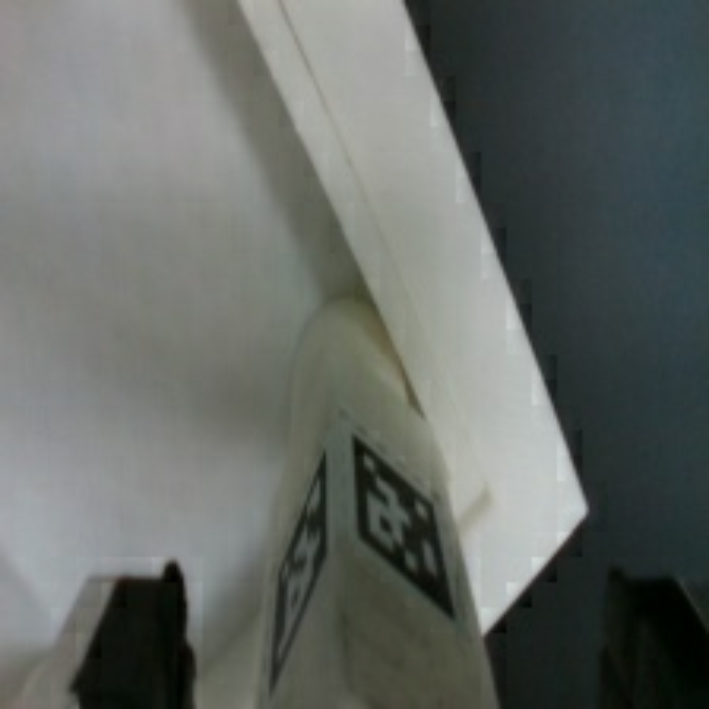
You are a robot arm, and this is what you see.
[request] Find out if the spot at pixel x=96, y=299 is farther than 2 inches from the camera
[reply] yes
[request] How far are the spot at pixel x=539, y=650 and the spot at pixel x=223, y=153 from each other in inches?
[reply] 5.8
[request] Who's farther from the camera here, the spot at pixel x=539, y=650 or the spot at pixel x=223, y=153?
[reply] spot at pixel x=539, y=650
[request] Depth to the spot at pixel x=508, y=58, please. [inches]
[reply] 5.4
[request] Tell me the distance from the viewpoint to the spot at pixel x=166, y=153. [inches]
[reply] 5.3
